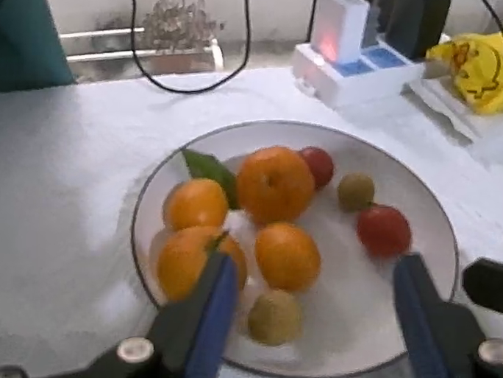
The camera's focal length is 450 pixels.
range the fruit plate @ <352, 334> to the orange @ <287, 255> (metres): 0.055
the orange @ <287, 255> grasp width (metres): 0.031
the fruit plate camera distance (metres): 0.219
